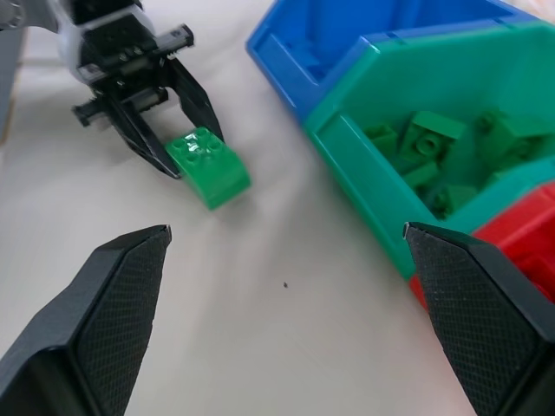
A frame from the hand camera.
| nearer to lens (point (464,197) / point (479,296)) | Point (479,296) |
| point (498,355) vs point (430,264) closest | Point (498,355) |
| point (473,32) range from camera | 21.1 cm |
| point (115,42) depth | 21.0 cm |
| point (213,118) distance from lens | 24.1 cm |
